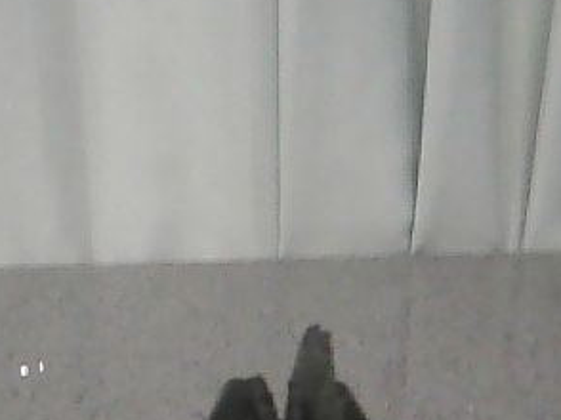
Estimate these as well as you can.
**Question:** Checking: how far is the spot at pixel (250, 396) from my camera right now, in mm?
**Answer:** That's 118 mm.

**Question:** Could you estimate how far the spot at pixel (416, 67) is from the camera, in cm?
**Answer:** Somewhere near 76.2 cm.

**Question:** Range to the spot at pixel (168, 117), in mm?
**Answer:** Depth: 763 mm.

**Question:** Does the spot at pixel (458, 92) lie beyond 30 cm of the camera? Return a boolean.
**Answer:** true

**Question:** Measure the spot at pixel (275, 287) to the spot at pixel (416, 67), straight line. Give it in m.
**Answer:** approx 0.212 m

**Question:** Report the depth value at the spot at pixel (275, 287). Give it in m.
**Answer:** It's roughly 0.760 m from the lens.

